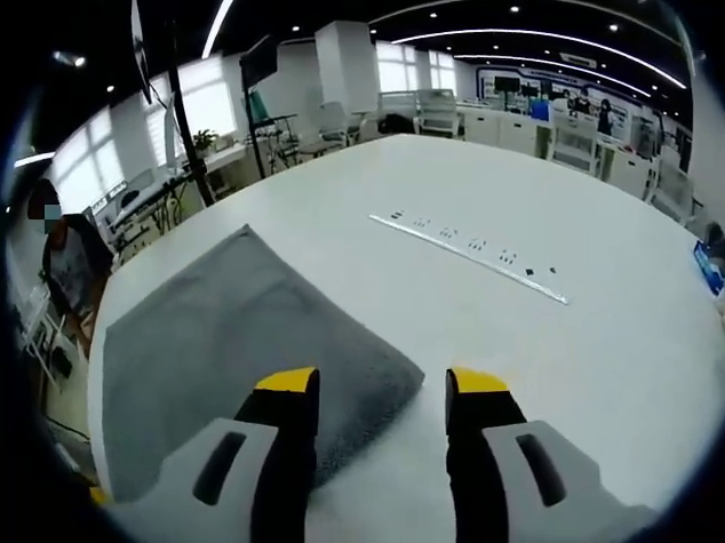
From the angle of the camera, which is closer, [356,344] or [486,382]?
[486,382]

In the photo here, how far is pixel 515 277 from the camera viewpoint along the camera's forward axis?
22.7cm

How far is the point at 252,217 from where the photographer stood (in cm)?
43.8

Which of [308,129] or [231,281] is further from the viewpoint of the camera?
[308,129]

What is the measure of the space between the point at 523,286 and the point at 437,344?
12.0 centimetres

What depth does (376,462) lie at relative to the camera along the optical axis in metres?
0.126

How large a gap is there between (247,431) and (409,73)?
649.4 centimetres

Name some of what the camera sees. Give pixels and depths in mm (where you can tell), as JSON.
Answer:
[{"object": "recessed socket strip", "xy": [477, 257], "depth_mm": 259}, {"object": "person", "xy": [65, 271]}]

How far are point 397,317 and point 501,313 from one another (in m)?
0.100

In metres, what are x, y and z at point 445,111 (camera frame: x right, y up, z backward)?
(0.883, 1.749, -2.106)

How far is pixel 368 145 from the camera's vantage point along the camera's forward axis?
78.1 centimetres

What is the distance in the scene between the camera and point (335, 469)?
0.123m

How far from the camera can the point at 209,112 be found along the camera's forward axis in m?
2.837

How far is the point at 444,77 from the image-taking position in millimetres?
4832

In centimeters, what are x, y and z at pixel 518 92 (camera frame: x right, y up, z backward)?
(314.1, 368.4, -312.2)

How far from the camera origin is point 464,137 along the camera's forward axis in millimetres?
2128

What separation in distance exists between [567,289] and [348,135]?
3.521 metres

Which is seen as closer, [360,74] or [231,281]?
[231,281]
